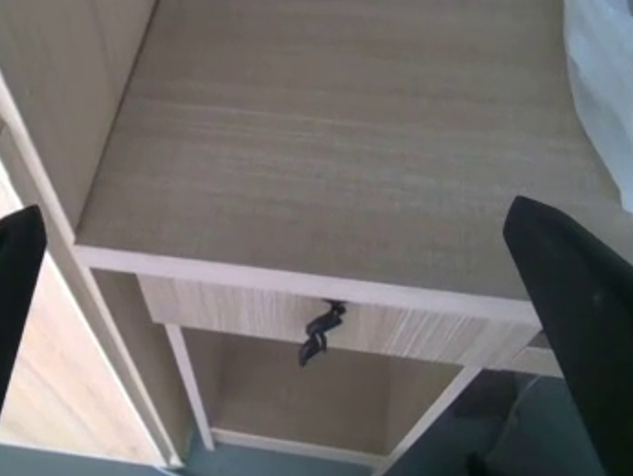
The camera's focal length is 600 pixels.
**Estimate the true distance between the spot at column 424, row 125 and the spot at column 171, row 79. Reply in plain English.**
Taking depth into account, the spot at column 424, row 125 and the spot at column 171, row 79 are 0.185 m apart.

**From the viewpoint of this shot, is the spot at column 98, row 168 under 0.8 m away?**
Yep

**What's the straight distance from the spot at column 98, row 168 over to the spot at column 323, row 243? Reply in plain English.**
The estimated distance from the spot at column 323, row 243 to the spot at column 98, row 168 is 0.159 m.

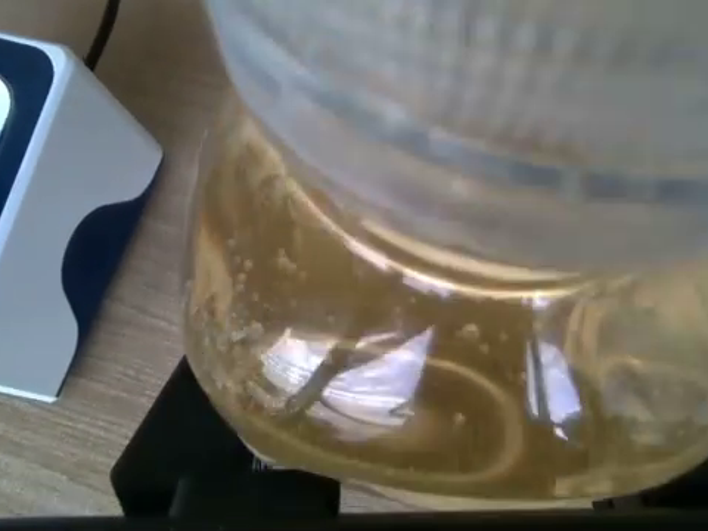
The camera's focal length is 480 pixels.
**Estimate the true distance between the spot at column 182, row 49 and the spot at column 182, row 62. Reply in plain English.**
Taking depth into account, the spot at column 182, row 49 and the spot at column 182, row 62 are 0.008 m apart.

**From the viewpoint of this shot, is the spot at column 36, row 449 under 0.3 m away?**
Yep

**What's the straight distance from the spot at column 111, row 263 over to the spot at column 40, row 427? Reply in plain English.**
The estimated distance from the spot at column 40, row 427 to the spot at column 111, row 263 is 0.066 m.

